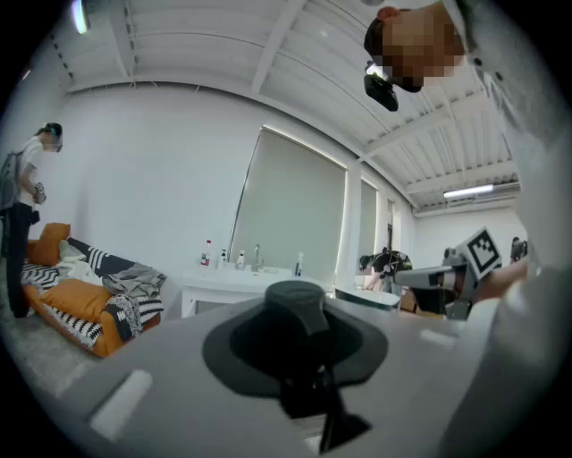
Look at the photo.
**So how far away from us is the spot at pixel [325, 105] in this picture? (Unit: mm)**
The camera is 1395mm from the spot at pixel [325, 105].

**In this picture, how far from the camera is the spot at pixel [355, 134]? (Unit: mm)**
Somewhere near 1792mm.

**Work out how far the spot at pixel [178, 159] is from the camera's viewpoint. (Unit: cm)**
Close to 98.4cm.

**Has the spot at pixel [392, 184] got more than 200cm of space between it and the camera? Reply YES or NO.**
YES.

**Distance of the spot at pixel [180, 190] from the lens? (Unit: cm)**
It's 99.3cm away.

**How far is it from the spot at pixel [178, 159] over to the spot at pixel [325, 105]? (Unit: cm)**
~188.6cm

